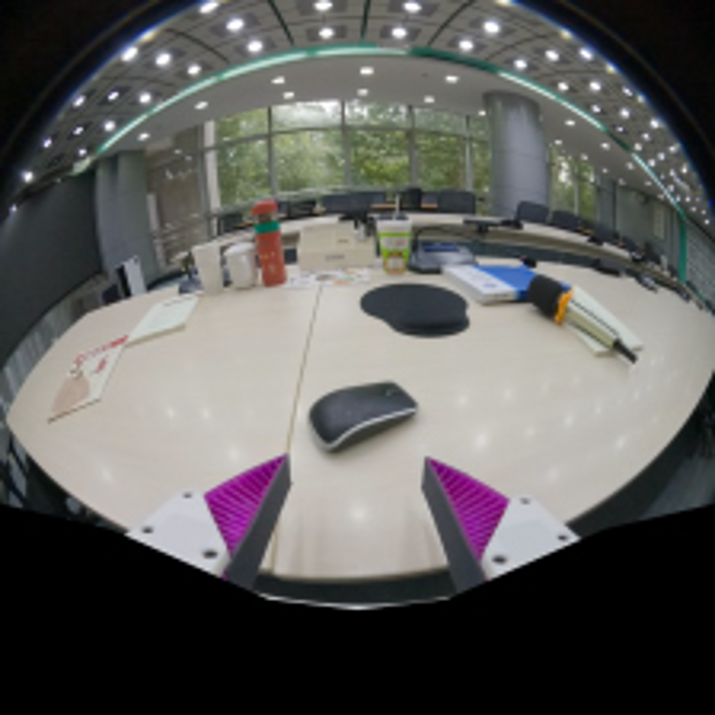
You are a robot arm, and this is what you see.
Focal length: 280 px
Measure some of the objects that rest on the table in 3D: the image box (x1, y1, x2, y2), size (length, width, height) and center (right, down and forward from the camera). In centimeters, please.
- black computer mouse: [310, 383, 418, 450]; [10.1, 5.4, 2.6]; [0.5, 5.7, 27.2] cm

